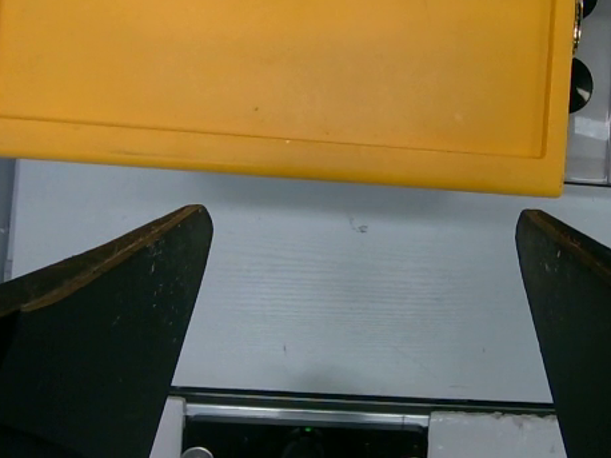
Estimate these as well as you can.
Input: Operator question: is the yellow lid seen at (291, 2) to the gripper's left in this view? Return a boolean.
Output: True
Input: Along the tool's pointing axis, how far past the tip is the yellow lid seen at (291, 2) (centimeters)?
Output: 9.5
